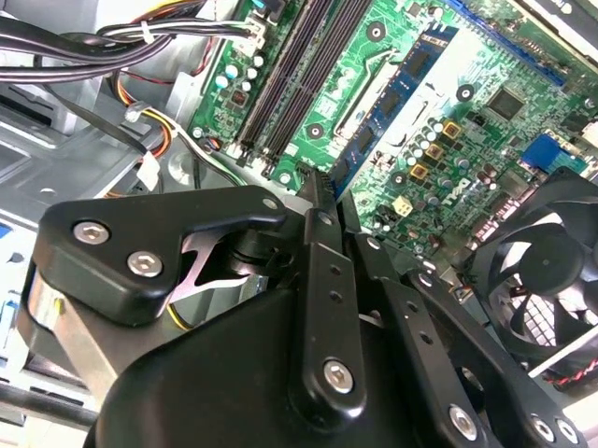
Of the round black fan at pixel <547, 271> and pixel <213, 130>, which lies nearer to the camera?
=> The round black fan at pixel <547, 271>.
Of pixel <74, 187> and pixel <166, 42>, which lies nearer to the camera?
=> Pixel <74, 187>.
Of pixel <476, 210> and pixel <72, 317>, which lies nearer to the camera?
=> Pixel <72, 317>.
Of pixel <544, 380> and pixel <435, 156>, which lies nearer to the camera?
=> Pixel <544, 380>.
How far is the round black fan at pixel <547, 271> away from pixel <435, 156>? Answer in cm. A rough figure will do.
=> 11 cm.
How far off is pixel <74, 187> from pixel <476, 210>? Answer in cm. A rough figure will do.
=> 28 cm.
